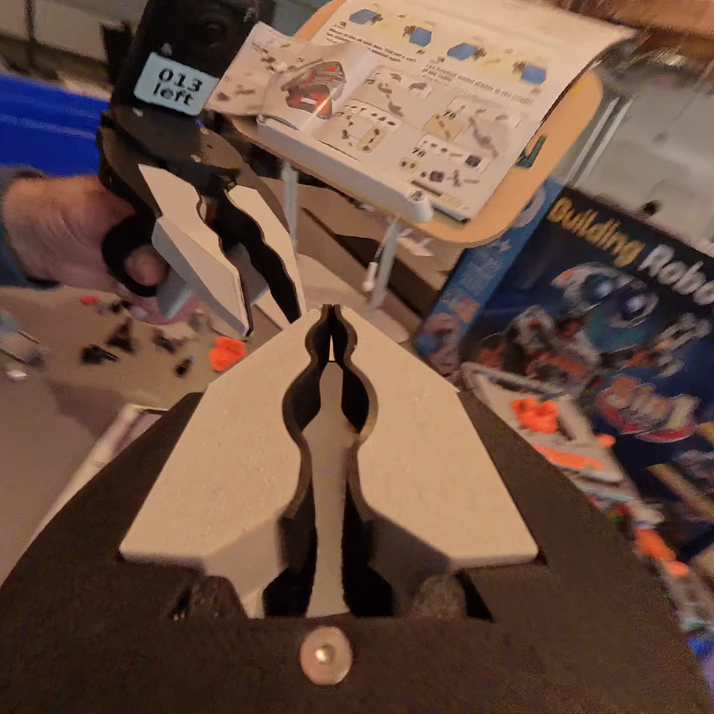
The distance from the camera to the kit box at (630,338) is 35.6cm.
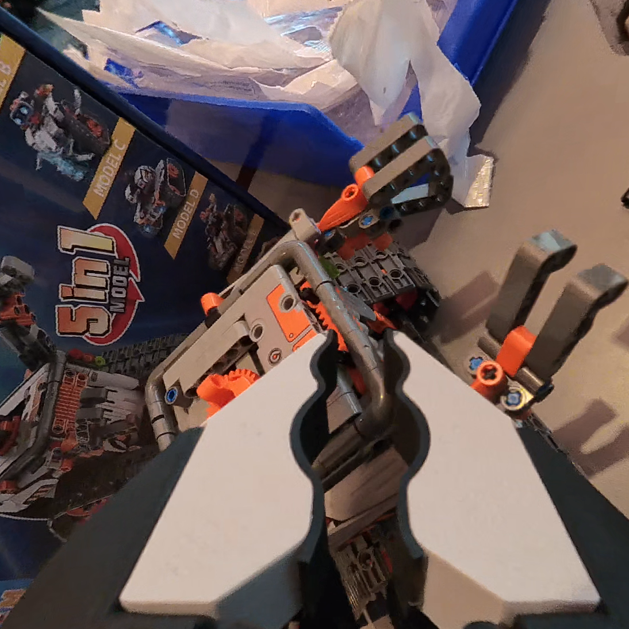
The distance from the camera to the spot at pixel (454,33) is 25.4cm.
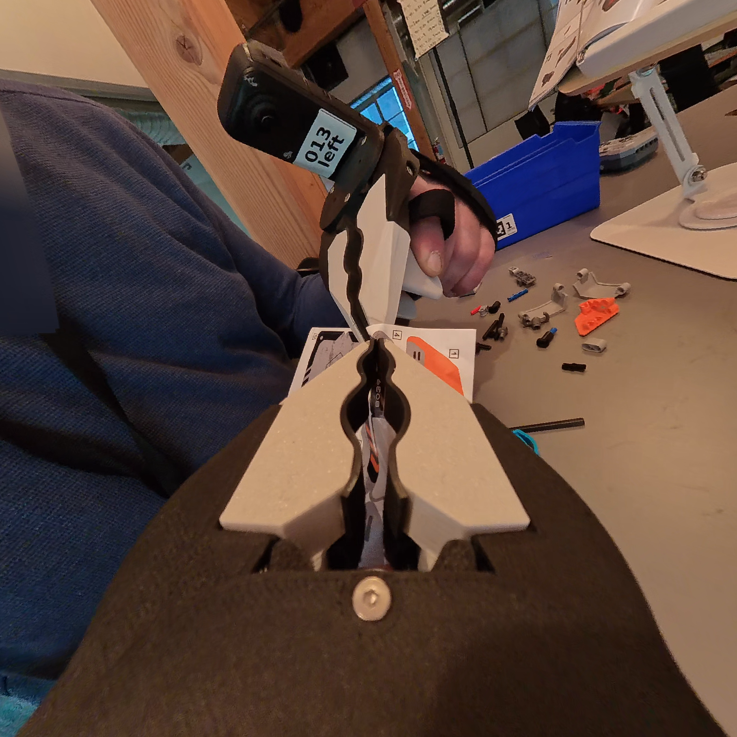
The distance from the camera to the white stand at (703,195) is 33.8cm.
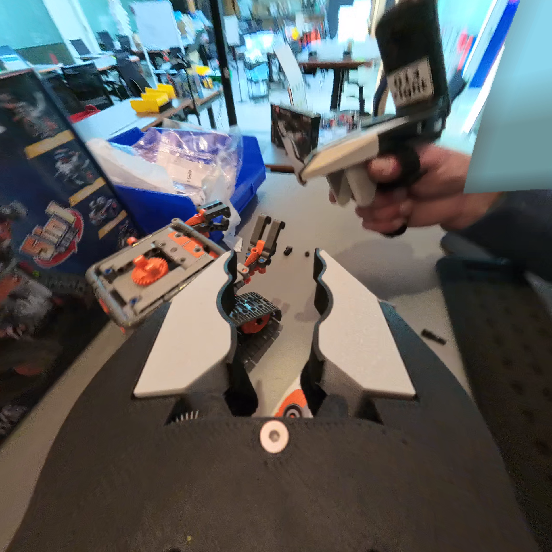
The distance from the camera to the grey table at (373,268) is 33.2cm.
